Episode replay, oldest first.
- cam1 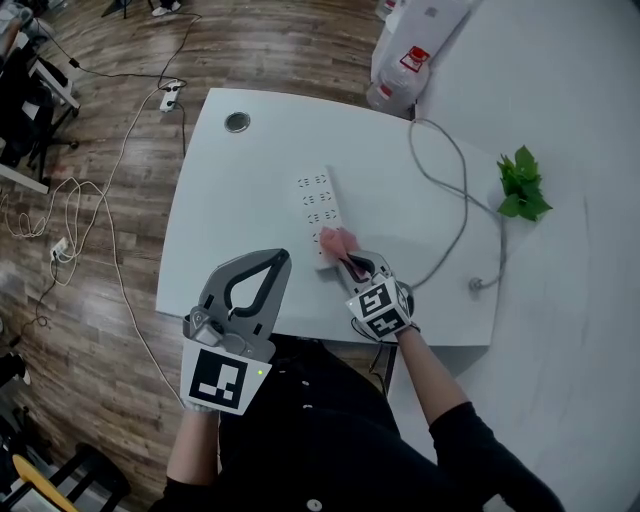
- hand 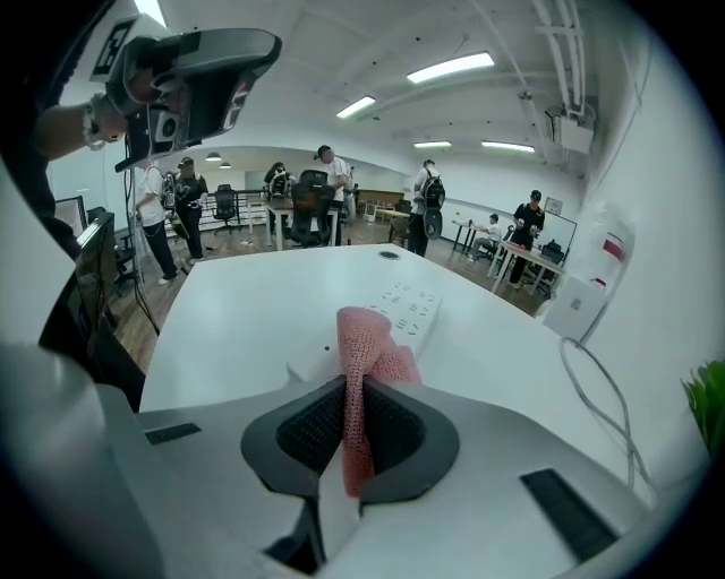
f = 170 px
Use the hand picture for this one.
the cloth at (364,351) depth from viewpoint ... 0.12 m
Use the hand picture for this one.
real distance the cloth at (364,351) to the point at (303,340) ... 0.10 m
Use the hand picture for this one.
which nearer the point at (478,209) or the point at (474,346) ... the point at (474,346)
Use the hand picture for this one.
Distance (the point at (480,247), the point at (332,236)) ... 3.85 m
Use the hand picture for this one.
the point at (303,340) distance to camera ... 0.19 m
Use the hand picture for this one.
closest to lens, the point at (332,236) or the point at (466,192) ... the point at (332,236)
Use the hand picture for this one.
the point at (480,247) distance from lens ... 3.86 m
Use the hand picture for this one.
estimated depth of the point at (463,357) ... 0.19 m
